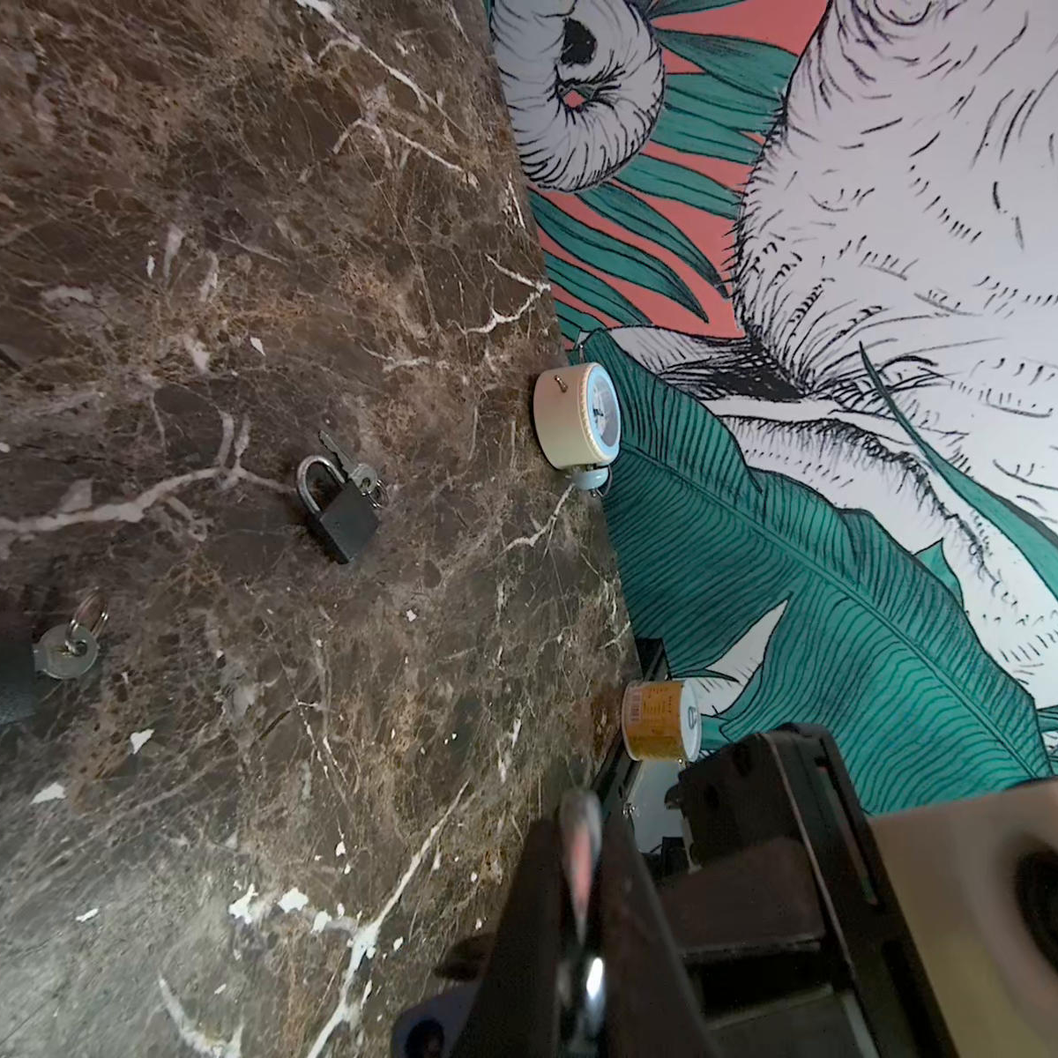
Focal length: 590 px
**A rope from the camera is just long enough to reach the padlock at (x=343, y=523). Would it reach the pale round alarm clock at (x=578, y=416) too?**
no

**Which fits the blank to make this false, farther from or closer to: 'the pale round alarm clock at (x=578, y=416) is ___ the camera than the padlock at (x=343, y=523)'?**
closer to

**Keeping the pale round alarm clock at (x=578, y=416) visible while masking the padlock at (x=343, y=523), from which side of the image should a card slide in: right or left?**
left

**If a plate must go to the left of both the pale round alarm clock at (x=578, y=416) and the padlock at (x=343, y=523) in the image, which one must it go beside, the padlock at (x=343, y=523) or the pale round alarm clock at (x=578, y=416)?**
the padlock

